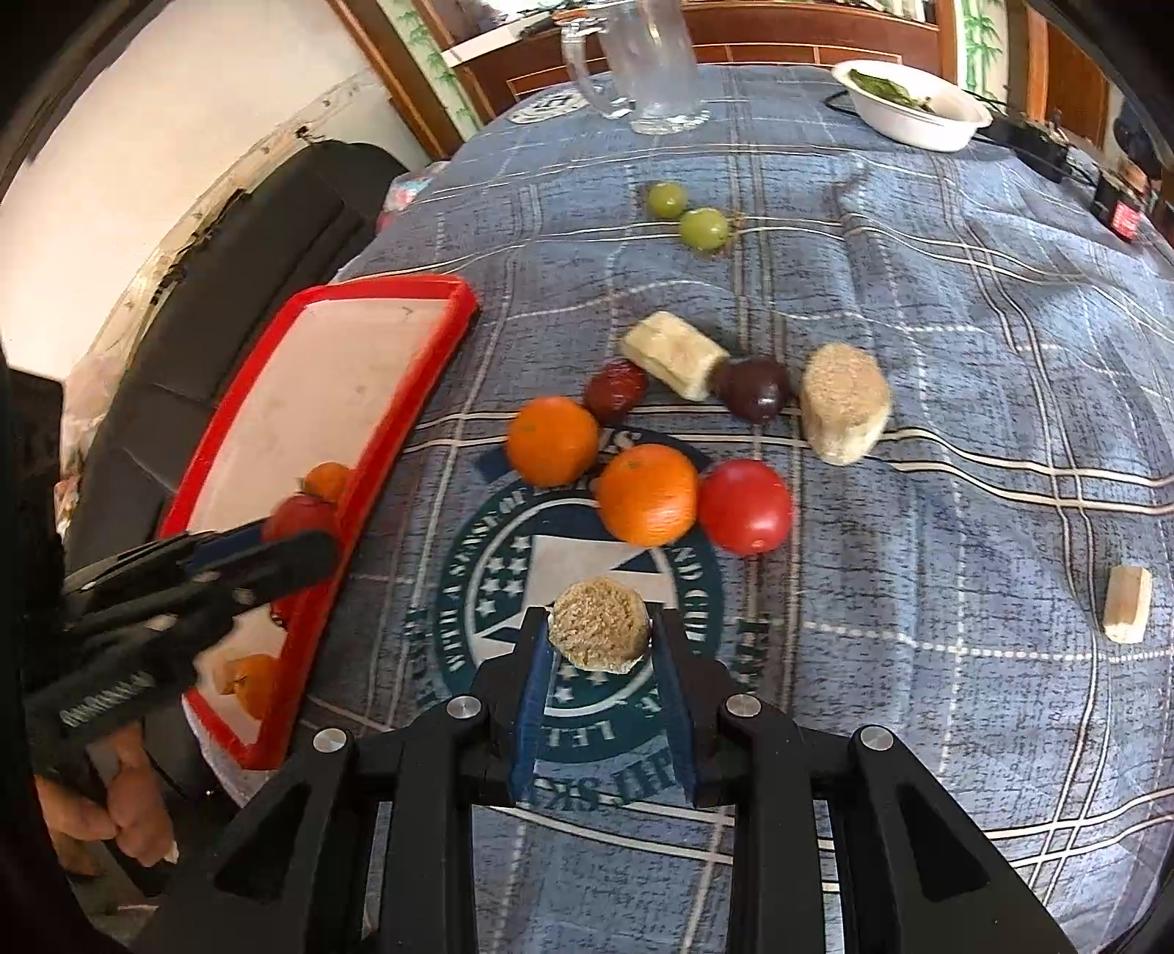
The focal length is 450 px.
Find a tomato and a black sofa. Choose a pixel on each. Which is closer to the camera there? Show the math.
Tomato: pixel (745, 505), depth ≈ 13.6 cm
Black sofa: pixel (293, 213), depth ≈ 72.3 cm
Comparison: 13.6 < 72.3
Answer: tomato
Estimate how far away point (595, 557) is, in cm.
17.0
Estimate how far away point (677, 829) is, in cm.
12.0
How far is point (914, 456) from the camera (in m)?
0.138
